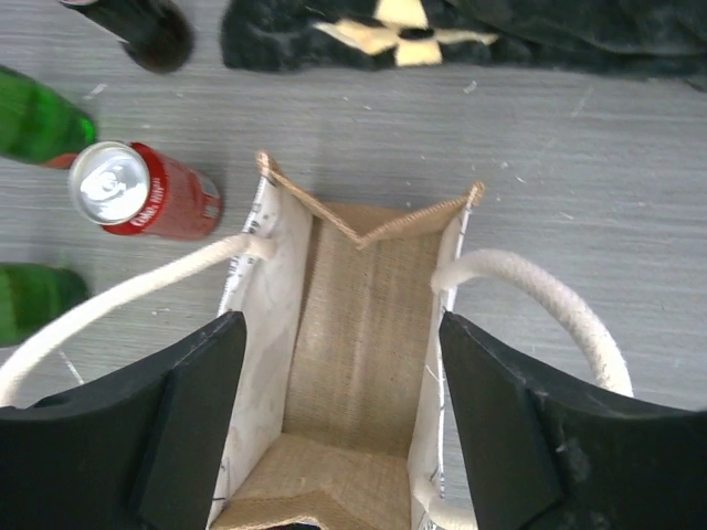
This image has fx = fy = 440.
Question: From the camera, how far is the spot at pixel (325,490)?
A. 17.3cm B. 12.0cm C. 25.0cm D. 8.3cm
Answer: C.

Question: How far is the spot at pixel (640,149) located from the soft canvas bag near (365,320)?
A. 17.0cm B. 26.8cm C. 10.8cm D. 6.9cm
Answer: B.

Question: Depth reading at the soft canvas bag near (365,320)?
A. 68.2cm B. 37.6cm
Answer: B.

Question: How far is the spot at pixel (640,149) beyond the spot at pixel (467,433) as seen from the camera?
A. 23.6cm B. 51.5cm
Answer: A.

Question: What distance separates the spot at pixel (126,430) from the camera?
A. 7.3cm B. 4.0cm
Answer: A.

